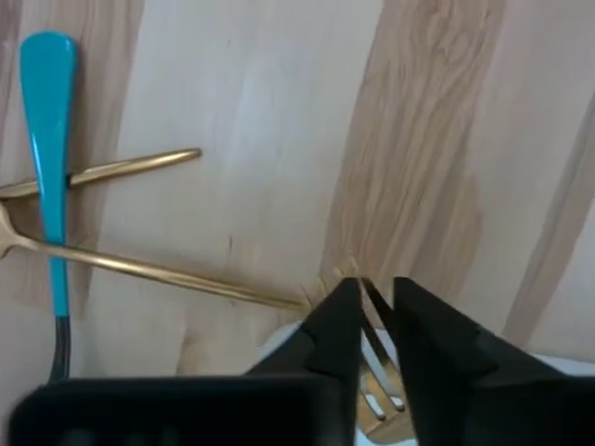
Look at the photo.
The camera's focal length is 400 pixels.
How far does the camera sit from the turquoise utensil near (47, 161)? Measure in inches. 6.5 inches
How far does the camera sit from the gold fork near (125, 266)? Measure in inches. 6.8 inches
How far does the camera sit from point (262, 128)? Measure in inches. 6.3 inches
